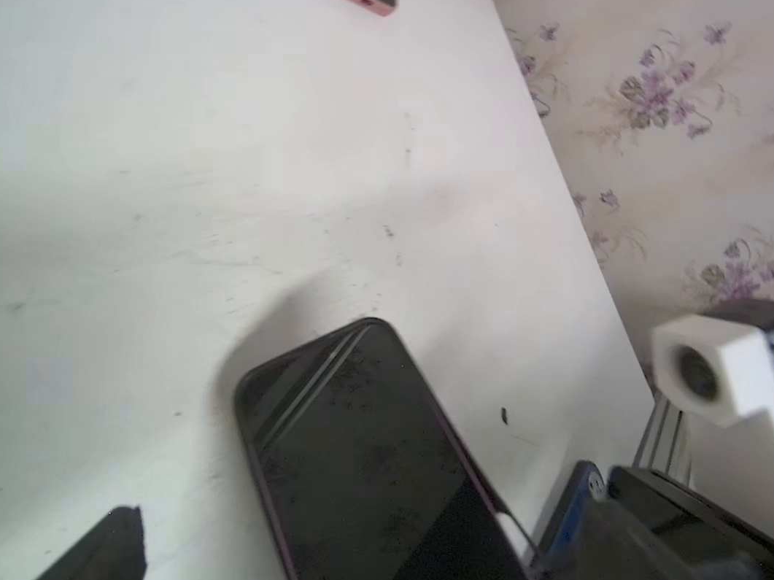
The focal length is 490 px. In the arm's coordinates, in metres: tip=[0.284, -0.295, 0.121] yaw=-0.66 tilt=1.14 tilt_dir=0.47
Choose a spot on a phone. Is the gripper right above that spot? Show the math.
Phone: at (358, 463)
Spot straight below the gripper: (143, 533)
Gap right in the image: about 0.063 m
Gap up in the image: about 0.023 m
Image right, in the arm's axes = (cos(yaw), sin(yaw)) = (cos(-0.66), sin(-0.66)) = (0.790, -0.613)
Image up, in the arm's axes = (-sin(yaw), cos(yaw)) = (0.613, 0.790)
Move = gap right * image right + gap up * image up = 0.063 * (0.790, -0.613) + 0.023 * (0.613, 0.790) = (0.064, -0.020) m
New position = tip + move = (0.284, -0.295) + (0.064, -0.020) = (0.348, -0.315) m
Distance to move = sqrt(0.064^2 + (-0.020)^2) = 0.067 m
Lined up (within 0.02 m)? 0.067 >= 0.02, so no
